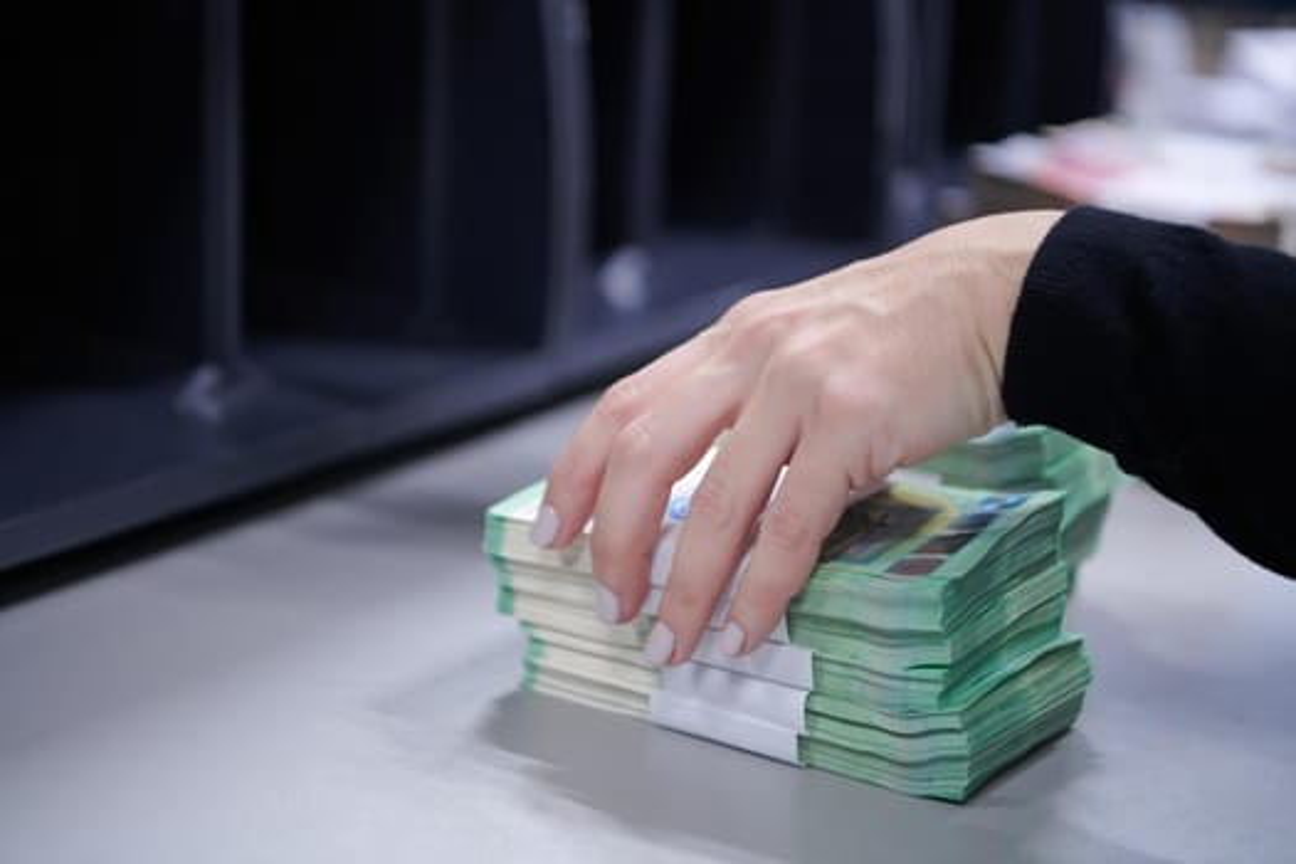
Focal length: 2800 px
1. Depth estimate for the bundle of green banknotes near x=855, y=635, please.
28.9 in.
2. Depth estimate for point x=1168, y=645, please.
33.1 in.
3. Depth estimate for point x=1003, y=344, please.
28.2 in.
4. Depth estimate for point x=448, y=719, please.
30.5 in.
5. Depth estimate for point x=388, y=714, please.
30.4 in.
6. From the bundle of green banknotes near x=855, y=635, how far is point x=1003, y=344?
3.4 in.
